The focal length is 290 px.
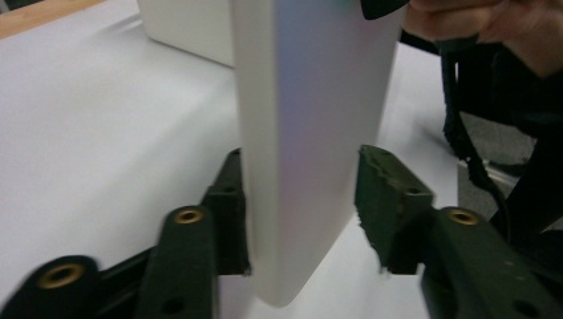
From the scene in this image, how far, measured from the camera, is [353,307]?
0.185m

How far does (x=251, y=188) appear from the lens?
8.9cm

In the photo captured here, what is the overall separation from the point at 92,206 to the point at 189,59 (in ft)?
0.682

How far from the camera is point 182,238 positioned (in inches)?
2.55

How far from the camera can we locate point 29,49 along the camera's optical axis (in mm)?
314

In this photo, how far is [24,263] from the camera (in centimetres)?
17.5

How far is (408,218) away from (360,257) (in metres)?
0.145

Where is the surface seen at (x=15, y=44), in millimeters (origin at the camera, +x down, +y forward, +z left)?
(-127, 316, 293)

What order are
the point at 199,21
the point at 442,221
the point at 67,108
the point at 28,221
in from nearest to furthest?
the point at 442,221
the point at 28,221
the point at 67,108
the point at 199,21

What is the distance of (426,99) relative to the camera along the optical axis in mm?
362

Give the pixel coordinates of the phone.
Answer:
(312, 133)

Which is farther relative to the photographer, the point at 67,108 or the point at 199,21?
the point at 199,21

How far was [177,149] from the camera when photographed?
25.0 centimetres

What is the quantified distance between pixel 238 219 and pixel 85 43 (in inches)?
14.62

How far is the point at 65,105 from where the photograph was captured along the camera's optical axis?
267mm

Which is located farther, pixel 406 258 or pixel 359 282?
pixel 359 282

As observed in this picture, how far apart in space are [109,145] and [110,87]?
8.4cm

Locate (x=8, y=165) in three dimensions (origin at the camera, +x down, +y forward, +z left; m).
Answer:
(0.004, 0.217, 0.207)
